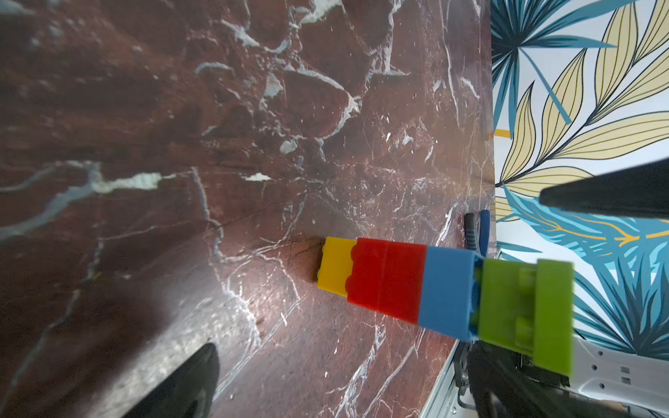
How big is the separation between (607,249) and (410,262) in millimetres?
721

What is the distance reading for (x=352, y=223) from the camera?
202 mm

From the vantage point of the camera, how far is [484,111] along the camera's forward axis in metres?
0.521

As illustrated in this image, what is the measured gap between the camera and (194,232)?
11.8 centimetres

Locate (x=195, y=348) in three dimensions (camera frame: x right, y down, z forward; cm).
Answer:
(-6.3, 5.9, 11.9)

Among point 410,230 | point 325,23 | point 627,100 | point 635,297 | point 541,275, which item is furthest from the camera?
point 635,297

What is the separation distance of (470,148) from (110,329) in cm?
49.7

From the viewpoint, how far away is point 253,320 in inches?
5.51

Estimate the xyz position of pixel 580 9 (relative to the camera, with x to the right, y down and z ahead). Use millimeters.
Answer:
(493, -373, 487)

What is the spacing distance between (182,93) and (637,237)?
810 millimetres

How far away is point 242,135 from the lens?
0.437 ft

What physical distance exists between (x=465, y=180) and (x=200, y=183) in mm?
423

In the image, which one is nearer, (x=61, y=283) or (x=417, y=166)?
(x=61, y=283)

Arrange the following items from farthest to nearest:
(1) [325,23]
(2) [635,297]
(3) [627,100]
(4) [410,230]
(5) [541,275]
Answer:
(2) [635,297] → (3) [627,100] → (4) [410,230] → (1) [325,23] → (5) [541,275]

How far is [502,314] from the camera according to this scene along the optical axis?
9.6 centimetres

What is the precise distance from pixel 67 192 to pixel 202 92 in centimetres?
6.1

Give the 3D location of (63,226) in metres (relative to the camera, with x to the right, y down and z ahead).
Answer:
(-0.090, 0.006, 0.088)

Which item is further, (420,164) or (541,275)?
(420,164)

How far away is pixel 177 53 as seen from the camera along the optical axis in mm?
111

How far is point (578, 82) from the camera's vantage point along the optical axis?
20.15 inches

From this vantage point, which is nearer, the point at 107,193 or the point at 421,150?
the point at 107,193

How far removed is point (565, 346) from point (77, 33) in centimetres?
18.6

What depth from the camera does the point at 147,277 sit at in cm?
10.5
